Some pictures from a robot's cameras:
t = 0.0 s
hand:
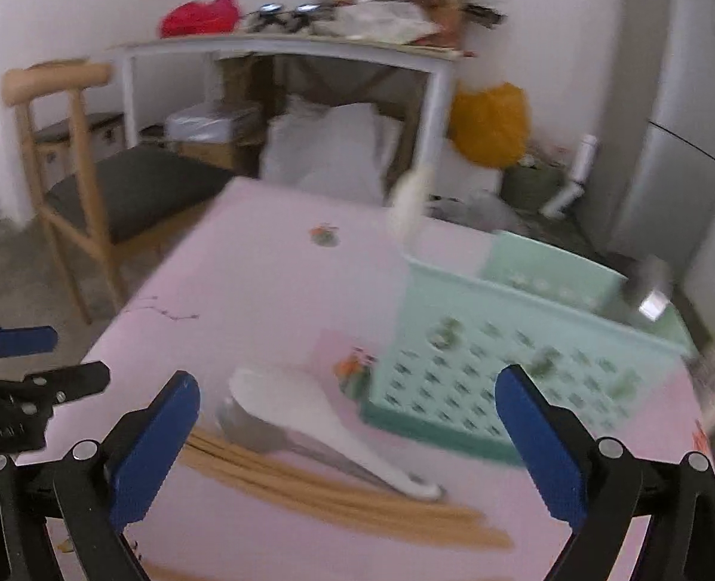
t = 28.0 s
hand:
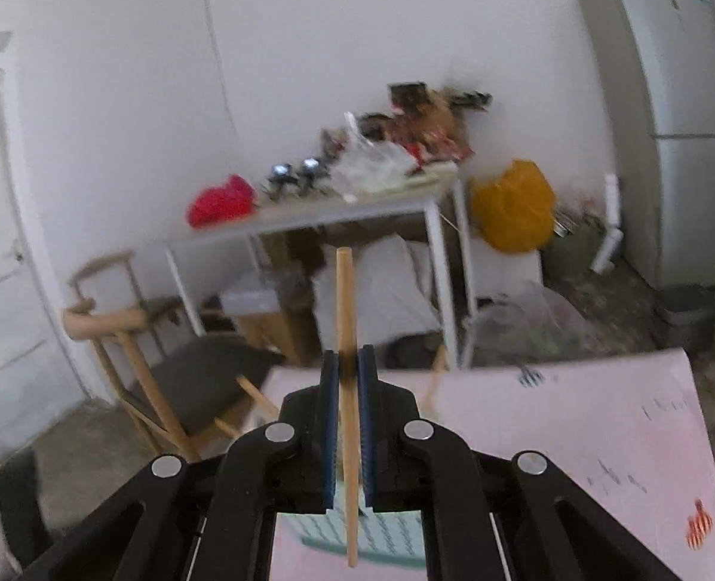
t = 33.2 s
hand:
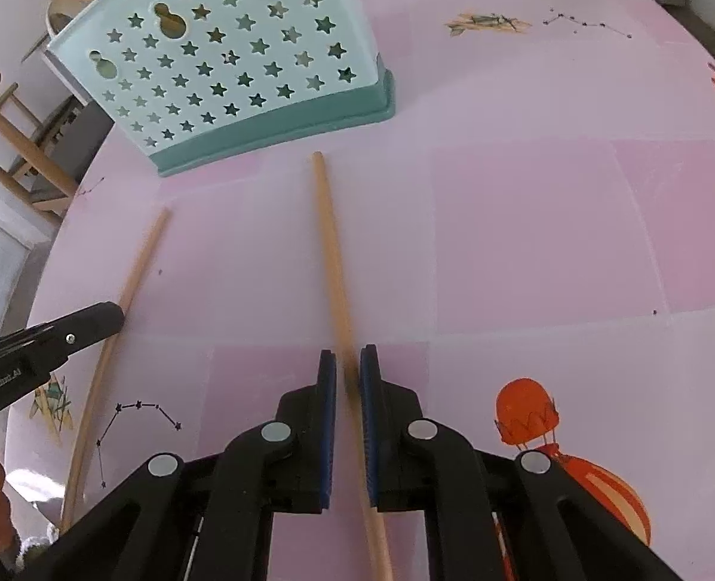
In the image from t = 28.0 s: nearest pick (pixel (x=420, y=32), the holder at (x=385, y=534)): The holder at (x=385, y=534)
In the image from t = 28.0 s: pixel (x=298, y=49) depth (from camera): 2023 mm
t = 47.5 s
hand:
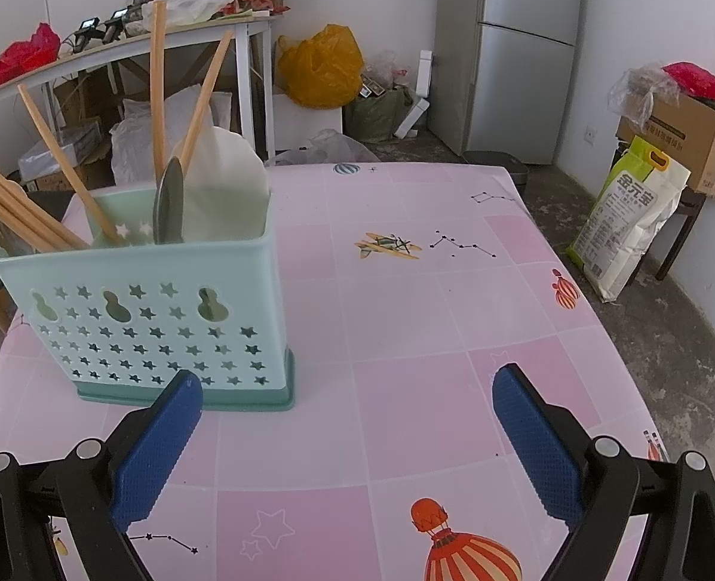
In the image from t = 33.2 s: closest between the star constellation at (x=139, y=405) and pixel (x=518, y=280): Pixel (x=518, y=280)
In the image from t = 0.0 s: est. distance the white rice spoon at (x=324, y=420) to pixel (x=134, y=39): 2118 mm
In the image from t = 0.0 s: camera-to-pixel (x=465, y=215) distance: 1278 mm
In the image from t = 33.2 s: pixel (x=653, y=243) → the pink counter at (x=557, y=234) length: 46 mm
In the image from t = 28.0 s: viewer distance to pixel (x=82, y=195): 1433 mm
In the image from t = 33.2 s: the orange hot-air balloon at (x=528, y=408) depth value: 111 mm
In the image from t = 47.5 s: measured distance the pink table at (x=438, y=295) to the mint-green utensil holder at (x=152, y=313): 249 mm
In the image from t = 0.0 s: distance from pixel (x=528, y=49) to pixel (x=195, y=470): 2204 mm
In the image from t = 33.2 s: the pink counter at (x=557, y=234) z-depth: 134 mm
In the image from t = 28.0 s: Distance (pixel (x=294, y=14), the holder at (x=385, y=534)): 2667 mm
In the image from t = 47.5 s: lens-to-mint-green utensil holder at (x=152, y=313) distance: 177 mm
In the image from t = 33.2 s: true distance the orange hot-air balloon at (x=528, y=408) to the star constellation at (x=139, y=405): 176 mm
